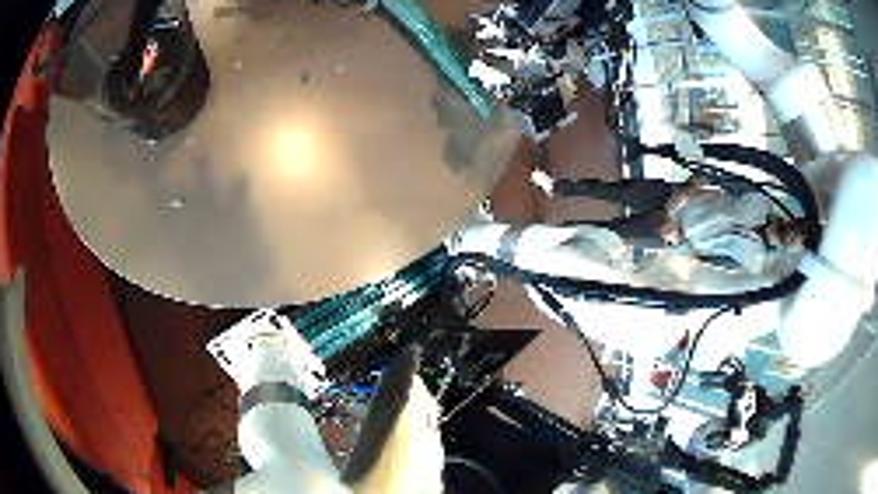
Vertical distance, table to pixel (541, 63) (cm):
17.6
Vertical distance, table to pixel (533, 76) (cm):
17.1
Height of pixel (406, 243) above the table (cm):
0.0
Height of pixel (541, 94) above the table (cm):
18.8
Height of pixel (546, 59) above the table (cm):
18.0
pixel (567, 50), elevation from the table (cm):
20.3
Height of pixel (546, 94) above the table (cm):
19.2
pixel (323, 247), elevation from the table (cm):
0.0
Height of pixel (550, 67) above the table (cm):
18.5
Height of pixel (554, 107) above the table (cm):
19.7
